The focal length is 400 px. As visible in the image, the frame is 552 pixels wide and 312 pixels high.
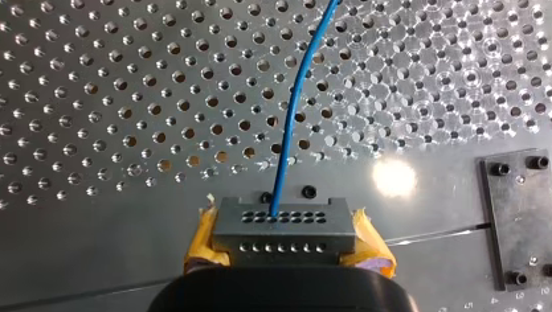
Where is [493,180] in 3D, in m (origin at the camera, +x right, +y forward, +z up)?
(0.157, 0.289, -0.018)

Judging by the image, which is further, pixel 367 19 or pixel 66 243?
pixel 367 19

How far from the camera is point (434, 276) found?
28.7 centimetres

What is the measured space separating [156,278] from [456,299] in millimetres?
214

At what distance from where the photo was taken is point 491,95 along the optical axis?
296 mm

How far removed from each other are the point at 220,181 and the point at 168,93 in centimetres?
7.3

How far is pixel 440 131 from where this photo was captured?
292 millimetres

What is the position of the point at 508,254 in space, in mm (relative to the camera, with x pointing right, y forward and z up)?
(169, 287, -72)

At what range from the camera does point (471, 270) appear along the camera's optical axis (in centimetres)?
28.9

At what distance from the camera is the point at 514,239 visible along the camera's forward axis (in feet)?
0.94

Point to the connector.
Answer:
(286,238)

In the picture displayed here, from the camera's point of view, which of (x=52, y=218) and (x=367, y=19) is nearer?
(x=52, y=218)

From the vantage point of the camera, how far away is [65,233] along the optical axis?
0.27 meters

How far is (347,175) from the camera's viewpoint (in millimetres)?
286

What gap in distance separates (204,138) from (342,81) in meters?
0.11

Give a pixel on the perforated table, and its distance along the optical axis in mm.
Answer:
[95,97], 277 mm

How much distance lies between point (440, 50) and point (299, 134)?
12.1 cm

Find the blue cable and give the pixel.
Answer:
(290,117)

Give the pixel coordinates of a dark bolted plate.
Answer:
(515, 222)

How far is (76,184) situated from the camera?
274 mm
